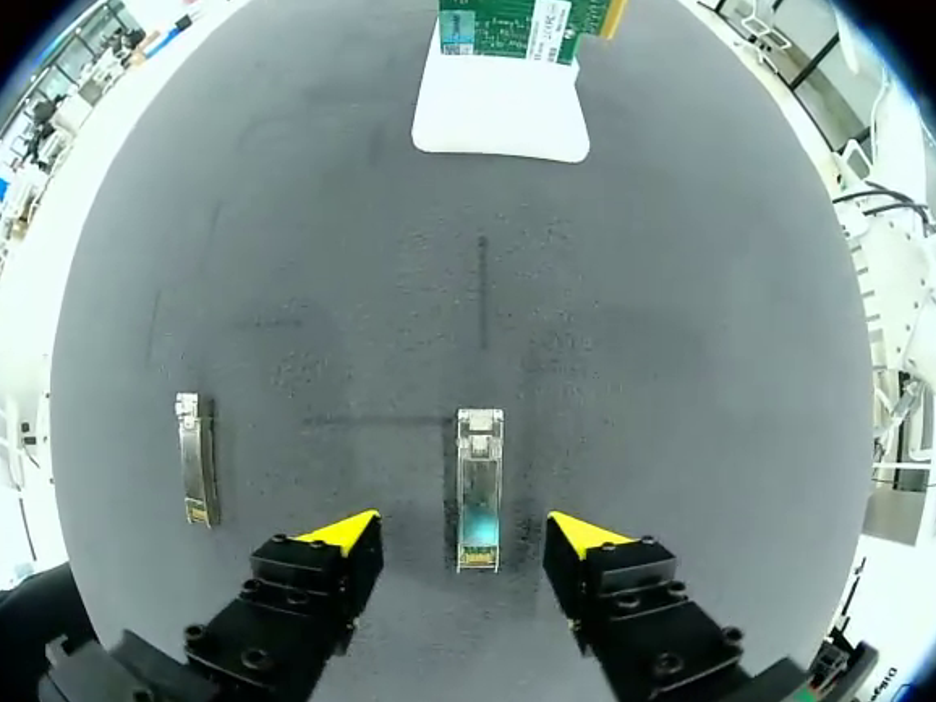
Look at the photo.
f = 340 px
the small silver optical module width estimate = 15 millimeters.
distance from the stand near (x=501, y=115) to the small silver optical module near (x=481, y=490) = 162 millimeters.
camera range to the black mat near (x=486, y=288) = 119 millimeters.
